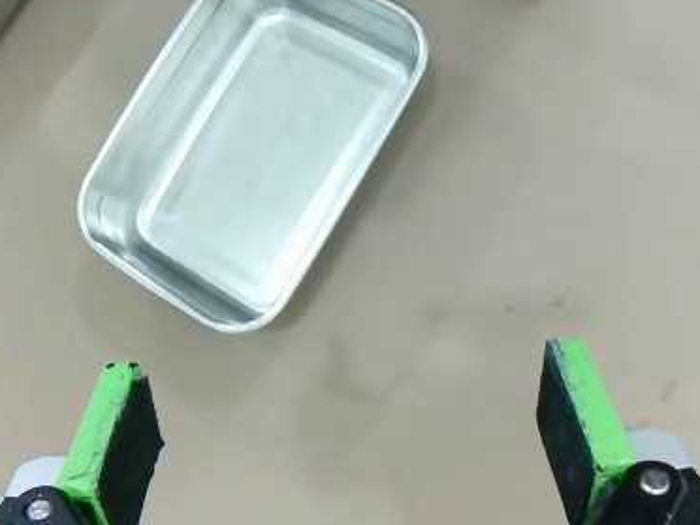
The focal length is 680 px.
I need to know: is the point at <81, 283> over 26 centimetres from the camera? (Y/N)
Y
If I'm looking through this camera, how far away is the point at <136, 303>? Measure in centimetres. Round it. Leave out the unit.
38
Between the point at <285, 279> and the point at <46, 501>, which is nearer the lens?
point at <46, 501>
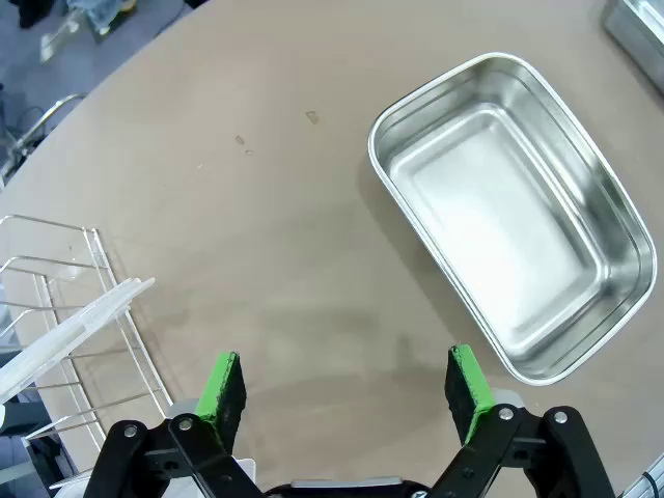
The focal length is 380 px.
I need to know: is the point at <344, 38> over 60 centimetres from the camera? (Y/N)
N
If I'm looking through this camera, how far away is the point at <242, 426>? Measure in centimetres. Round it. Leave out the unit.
25
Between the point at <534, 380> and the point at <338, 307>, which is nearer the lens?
point at <534, 380>
